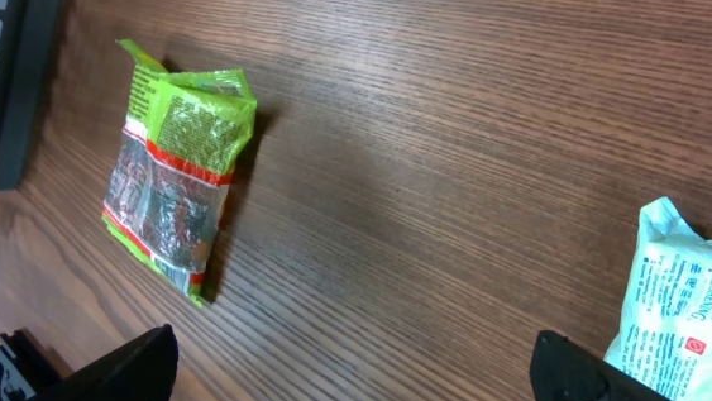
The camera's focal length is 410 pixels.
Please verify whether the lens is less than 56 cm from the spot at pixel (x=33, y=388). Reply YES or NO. YES
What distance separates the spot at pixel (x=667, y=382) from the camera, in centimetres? Relative to the camera, the spot at pixel (x=667, y=382) sits at a depth of 14.8 cm.
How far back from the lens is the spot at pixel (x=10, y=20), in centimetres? The estimated depth of the spot at pixel (x=10, y=20) from the camera is 39.7 cm.
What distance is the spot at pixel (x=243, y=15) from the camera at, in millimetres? The camera is separated from the spot at pixel (x=243, y=15) by 294 mm.
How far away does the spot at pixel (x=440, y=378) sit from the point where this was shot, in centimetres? The z-distance from the camera to the spot at pixel (x=440, y=378) is 21.8 cm.
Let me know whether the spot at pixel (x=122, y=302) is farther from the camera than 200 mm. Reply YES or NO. YES
